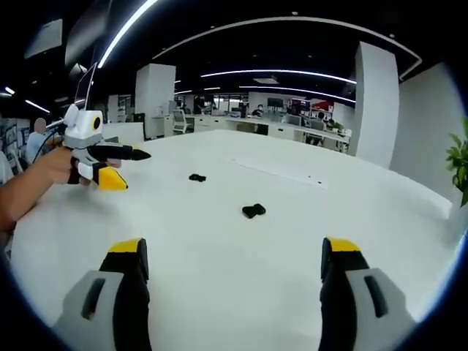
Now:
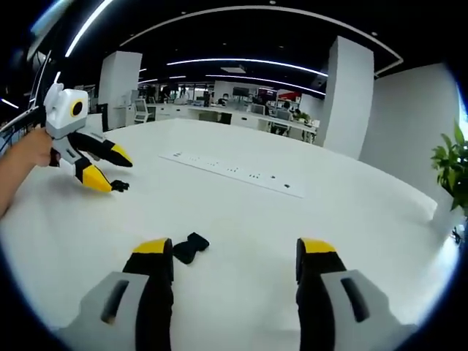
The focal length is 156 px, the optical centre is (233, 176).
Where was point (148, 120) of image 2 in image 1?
[187, 130]
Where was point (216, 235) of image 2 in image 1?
[272, 207]
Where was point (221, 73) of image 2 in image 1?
[254, 84]
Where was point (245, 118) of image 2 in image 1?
[281, 129]
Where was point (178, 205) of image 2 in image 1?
[244, 190]
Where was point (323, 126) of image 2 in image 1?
[355, 135]
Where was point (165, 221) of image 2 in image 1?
[237, 199]
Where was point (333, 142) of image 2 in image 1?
[365, 151]
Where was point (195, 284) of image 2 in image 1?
[262, 231]
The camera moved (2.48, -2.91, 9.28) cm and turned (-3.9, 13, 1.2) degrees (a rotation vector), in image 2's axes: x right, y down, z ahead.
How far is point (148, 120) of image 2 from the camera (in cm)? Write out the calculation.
In image 1: (187, 130)
Lens distortion: too large to triangulate
Estimated depth ≈ 275.3 cm
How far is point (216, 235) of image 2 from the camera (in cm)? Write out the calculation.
In image 1: (272, 207)
Lens distortion: small
Without the rotation = (272, 207) rotated by (3.9, -13, -1.2) degrees = (236, 195)
Parallax in y = 195 - 235 = -40 px
Pixels from centre = 195 - 176 = 19 px
Depth = (focal length * move down - pixels from centre * move ahead) / parallax = (156 * (-2.91) - 19 * 9.28) / (-40) = (-453.96 - 176.32) / (-40) = -630.28 / (-40) = 15.8 cm
